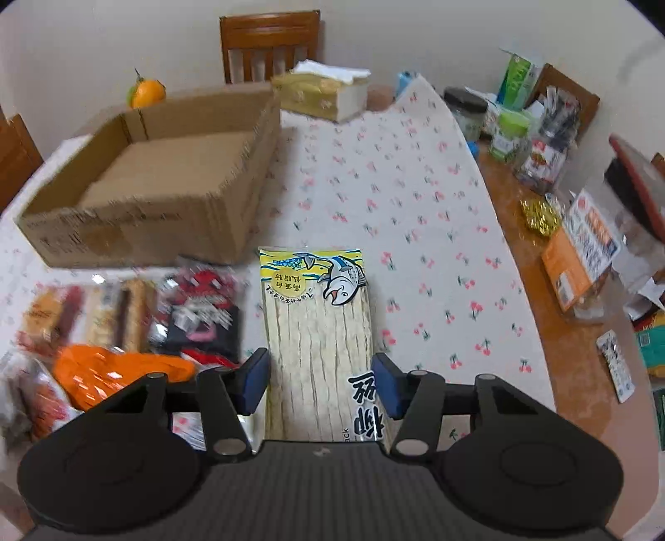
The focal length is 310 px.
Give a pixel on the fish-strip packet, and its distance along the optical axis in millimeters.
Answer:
(317,328), 151 millimeters

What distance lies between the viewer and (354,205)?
1.004ft

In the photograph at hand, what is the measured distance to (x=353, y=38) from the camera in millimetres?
922

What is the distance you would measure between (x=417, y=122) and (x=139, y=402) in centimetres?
47.9

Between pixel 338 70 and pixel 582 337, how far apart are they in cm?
51.8

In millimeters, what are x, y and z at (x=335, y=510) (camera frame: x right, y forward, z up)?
(2, 40, -36)

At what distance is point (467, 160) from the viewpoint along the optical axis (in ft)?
1.107

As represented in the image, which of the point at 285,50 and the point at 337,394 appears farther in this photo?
the point at 285,50

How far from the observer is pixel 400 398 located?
0.095m

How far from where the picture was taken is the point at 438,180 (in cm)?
34.3

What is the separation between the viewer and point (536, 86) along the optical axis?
0.882 m

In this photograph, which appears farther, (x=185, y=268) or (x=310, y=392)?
(x=185, y=268)

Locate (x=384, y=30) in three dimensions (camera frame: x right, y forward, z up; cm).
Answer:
(24.2, 88.1, 99.0)

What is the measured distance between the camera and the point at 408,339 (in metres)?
0.222

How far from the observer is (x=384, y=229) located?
0.288 metres

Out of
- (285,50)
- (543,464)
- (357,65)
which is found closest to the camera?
(543,464)

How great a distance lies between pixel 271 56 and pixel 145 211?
44.29 inches

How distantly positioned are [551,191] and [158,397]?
0.502 m

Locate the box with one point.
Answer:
(145, 195)
